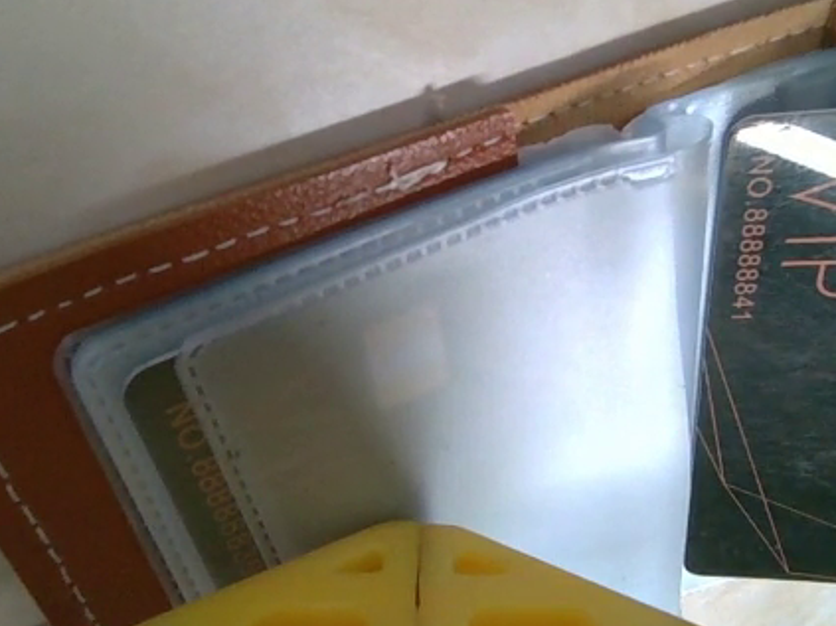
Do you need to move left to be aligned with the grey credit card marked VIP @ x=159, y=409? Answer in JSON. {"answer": true}
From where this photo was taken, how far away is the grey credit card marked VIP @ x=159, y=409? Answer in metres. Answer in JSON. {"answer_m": 0.069}
